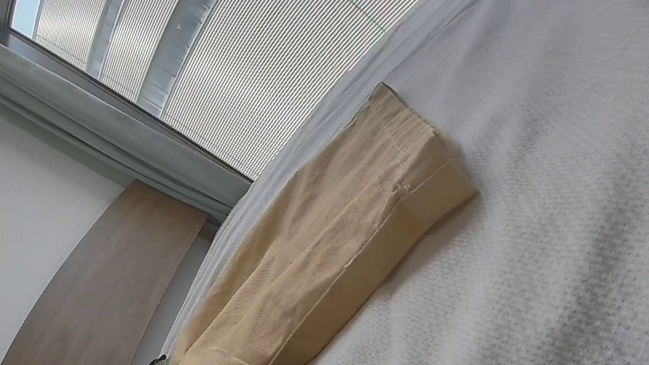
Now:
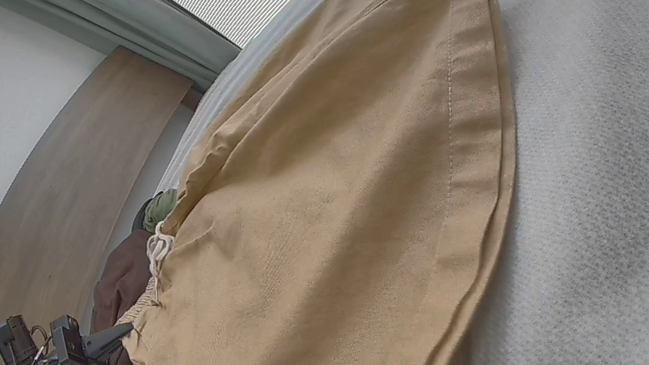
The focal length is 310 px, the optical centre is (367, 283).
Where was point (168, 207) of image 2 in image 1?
out of view
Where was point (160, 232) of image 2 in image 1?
out of view
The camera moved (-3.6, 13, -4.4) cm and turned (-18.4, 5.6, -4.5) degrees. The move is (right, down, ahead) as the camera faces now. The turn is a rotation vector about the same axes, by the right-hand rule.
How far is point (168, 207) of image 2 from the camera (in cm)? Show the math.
Match in image 1: out of view, so can't triangulate
Estimated depth: about 47.8 cm
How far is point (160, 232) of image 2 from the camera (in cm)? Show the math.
Match in image 1: out of view, so can't triangulate
Estimated depth: about 38.0 cm
